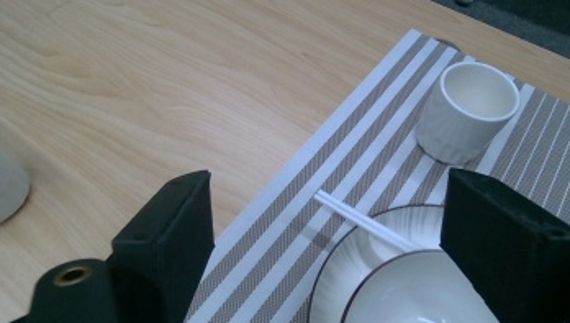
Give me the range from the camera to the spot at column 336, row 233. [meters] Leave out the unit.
0.285
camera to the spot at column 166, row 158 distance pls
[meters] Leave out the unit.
0.319
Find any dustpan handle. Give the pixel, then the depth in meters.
dustpan handle not found
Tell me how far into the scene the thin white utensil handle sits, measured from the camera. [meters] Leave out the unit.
0.252
